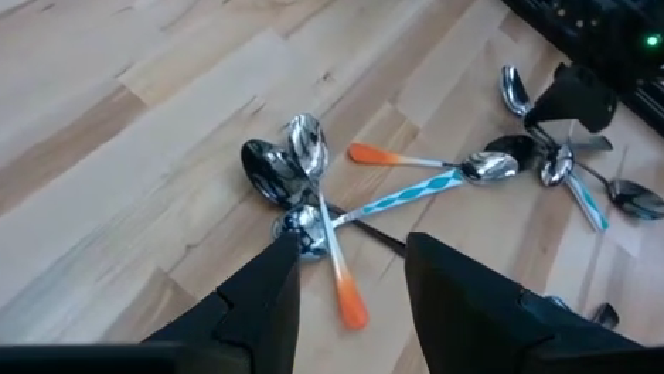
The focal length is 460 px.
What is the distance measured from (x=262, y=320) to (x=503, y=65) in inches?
22.12

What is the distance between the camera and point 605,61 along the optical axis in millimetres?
412

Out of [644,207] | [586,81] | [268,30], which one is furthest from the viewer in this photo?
[644,207]

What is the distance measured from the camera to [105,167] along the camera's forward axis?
314mm

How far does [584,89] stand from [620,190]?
7.88 inches

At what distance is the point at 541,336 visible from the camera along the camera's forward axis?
0.204 ft

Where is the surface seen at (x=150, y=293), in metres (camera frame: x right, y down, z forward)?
(-0.117, 0.069, 0.291)

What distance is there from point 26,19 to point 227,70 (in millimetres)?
157

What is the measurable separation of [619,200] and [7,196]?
57.8 centimetres

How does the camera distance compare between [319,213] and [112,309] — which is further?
[319,213]

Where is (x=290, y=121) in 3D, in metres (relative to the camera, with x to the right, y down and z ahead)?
(-0.036, -0.057, 0.395)

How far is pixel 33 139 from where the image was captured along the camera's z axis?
11.87 inches

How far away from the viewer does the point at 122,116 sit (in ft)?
1.10

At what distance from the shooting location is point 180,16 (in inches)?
15.58

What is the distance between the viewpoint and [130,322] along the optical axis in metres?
0.28

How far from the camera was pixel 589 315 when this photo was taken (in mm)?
436

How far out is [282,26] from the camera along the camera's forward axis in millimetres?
441

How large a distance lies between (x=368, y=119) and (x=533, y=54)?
0.30 metres

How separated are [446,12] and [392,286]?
1.194 feet

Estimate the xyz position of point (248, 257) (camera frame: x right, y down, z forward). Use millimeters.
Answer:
(-60, 50, 329)

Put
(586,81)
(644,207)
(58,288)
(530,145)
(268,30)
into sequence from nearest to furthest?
(58,288)
(586,81)
(268,30)
(530,145)
(644,207)

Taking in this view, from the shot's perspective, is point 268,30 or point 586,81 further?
point 268,30

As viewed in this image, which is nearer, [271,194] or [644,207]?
[271,194]
